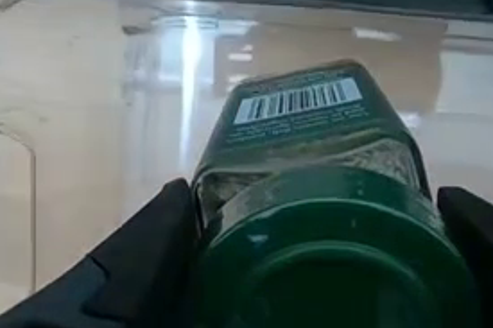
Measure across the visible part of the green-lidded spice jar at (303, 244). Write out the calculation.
Real size ≈ 3.2 cm
Endpoints: (203, 244), (450, 244)
Size in pixels = 450 - 203 = 247 px
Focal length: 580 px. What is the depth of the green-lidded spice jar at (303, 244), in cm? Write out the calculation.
Depth = focal length * real size / size in pixels = 580 * 3.2 / 247 = 7.5 cm
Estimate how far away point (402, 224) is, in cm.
7.4
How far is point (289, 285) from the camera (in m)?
0.074
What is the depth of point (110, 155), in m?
0.272
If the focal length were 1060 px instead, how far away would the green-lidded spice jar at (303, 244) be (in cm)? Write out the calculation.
Depth = focal length * real size / size in pixels = 1060 * 3.2 / 247 = 13.7 cm
